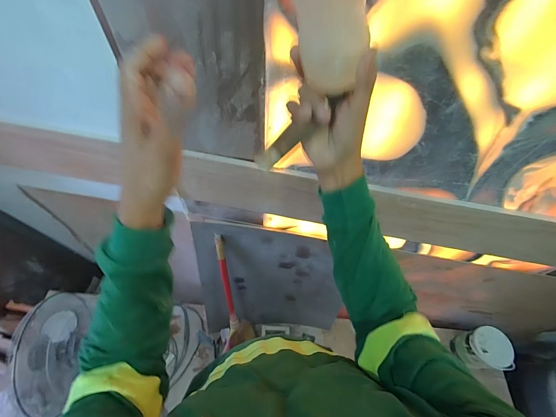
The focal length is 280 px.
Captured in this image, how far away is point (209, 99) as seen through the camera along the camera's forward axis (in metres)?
0.590

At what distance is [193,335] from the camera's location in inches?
57.72

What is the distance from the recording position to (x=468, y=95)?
0.480m

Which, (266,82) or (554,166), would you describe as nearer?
(266,82)

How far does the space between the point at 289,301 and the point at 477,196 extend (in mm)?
885

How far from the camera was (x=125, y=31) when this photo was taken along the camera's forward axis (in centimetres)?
48.6

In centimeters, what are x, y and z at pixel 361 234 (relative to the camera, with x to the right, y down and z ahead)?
(11.5, 3.5, 38.2)

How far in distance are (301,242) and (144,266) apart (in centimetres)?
75.4

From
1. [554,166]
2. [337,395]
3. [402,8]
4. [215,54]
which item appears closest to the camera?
[337,395]

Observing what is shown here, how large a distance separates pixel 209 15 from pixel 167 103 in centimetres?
30.5

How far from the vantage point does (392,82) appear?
1.582 ft

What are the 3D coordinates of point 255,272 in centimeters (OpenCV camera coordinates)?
(-9.9, 28.1, 122.0)

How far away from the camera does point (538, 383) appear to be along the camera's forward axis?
141.2 cm

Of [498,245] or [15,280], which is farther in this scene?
[15,280]

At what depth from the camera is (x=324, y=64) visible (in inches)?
11.84

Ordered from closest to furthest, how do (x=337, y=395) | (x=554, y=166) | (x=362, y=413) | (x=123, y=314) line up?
(x=362, y=413)
(x=337, y=395)
(x=123, y=314)
(x=554, y=166)

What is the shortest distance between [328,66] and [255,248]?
2.852ft

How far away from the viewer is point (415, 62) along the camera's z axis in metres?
0.446

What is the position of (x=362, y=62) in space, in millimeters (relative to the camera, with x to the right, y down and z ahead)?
(91, -158, 296)

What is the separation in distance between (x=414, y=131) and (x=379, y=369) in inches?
17.58

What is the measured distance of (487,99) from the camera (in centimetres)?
47.9

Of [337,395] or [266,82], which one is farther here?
[266,82]

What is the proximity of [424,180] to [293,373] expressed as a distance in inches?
21.26
